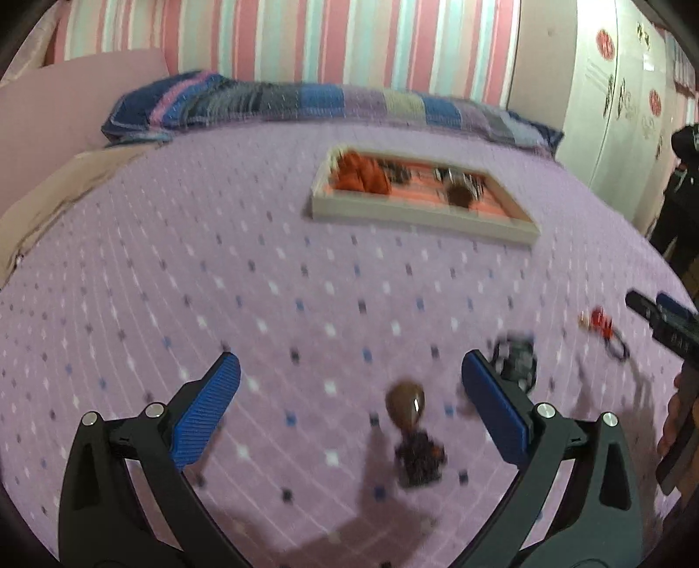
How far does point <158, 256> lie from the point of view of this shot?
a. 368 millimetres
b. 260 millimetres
b

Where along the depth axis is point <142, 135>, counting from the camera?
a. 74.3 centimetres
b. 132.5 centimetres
a

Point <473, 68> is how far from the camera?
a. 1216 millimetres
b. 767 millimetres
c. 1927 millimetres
a

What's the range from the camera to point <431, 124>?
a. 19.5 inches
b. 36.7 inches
b

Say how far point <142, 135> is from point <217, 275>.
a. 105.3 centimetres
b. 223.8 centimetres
a

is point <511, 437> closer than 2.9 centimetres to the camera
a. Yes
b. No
b

